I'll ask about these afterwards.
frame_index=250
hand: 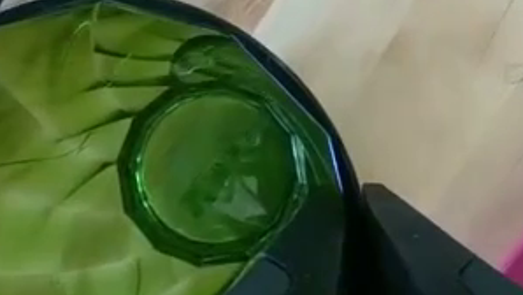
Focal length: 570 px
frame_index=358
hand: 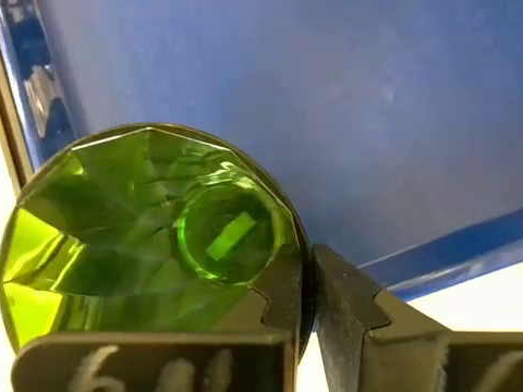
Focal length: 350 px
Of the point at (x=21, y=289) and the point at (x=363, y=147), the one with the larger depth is the point at (x=363, y=147).
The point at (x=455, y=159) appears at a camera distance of 18.3 cm.
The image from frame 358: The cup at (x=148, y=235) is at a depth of 13.6 cm.
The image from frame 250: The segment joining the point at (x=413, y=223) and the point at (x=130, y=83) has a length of 7.0 cm.
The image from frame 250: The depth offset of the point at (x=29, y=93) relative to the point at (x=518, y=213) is -6.7 cm.
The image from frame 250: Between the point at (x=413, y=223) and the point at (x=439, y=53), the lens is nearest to the point at (x=413, y=223).
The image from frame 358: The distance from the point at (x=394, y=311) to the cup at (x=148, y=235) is 9.9 cm.
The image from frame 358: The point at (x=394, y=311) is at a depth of 6.4 cm.
